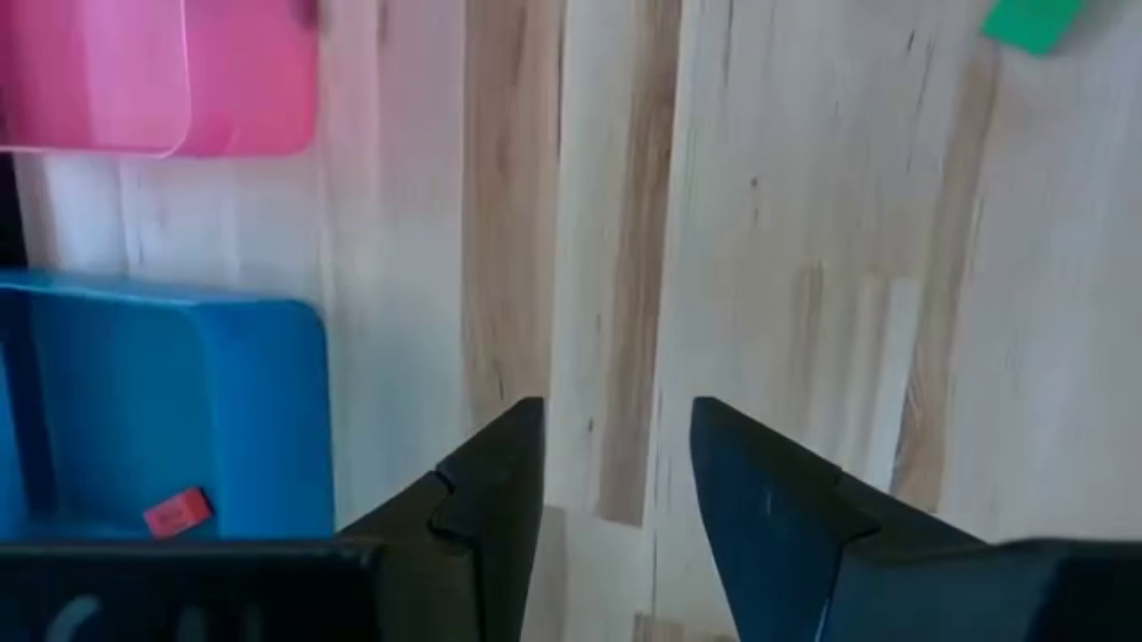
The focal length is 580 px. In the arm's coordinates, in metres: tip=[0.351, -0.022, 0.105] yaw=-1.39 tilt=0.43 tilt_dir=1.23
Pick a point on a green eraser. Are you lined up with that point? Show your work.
Green eraser: at (1032, 29)
Where the gripper would land: (719, 336)
Offset right in the picture ~ 0.089 m
Offset up in the picture ~ 0.096 m
Picture right, in the arm's axes = (cos(yaw), sin(yaw)) = (cos(-1.39), sin(-1.39)) = (0.180, -0.984)
Picture up, in the arm's axes = (-sin(yaw), cos(yaw)) = (0.984, 0.180)
Move = offset right * picture right + offset up * picture up = 0.089 * (0.180, -0.984) + 0.096 * (0.984, 0.180) = (0.110, -0.070) m
New position = tip + move = (0.351, -0.022) + (0.110, -0.070) = (0.461, -0.092) m
Length of the move = sqrt(0.110**2 + (-0.070)**2) = 0.130 m
Lined up (within 0.02 m)? 0.130 >= 0.02, so no
